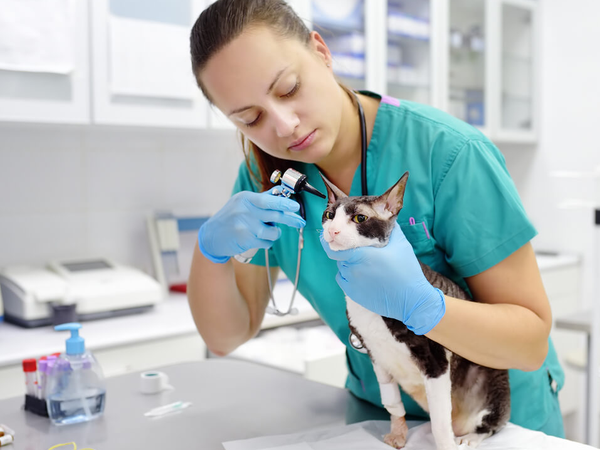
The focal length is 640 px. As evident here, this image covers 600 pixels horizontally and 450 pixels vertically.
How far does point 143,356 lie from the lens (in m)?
1.96

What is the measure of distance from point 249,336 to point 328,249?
0.52 meters

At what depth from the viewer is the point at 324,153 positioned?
100 cm

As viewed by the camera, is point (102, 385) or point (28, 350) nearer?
point (102, 385)

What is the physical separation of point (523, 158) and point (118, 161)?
7.54ft

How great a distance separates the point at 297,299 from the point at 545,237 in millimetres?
1799

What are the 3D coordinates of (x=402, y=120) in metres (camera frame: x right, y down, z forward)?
(0.17, -0.18, 1.06)

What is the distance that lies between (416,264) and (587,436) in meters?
1.74

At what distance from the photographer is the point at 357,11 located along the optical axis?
9.04 feet

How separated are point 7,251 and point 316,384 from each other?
1.50 meters

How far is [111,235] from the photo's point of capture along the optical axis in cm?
253

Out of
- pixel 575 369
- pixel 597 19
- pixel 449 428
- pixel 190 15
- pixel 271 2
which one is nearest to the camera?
pixel 449 428

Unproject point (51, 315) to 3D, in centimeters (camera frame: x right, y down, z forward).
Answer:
(-79, 29, 206)

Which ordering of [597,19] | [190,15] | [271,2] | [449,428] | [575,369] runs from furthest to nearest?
[597,19] → [575,369] → [190,15] → [271,2] → [449,428]

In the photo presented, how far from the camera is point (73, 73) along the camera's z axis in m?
2.02

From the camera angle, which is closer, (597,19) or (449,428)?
(449,428)

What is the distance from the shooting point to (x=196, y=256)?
1.18m

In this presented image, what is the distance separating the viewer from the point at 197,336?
6.83ft

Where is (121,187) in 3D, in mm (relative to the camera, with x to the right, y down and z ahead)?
(-700, -147, 2544)

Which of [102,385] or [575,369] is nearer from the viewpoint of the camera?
[102,385]

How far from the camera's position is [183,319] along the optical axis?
2141 mm

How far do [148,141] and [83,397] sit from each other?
1.63 metres

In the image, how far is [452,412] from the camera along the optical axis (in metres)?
0.91
